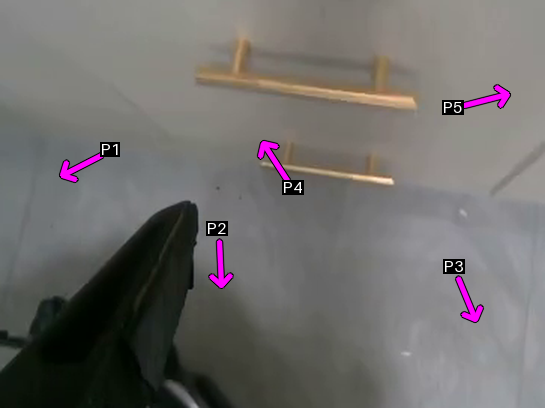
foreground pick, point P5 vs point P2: Point P5
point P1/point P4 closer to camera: Point P4
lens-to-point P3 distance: 66.7 cm
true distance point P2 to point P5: 53.7 cm
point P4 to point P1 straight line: 42.2 cm
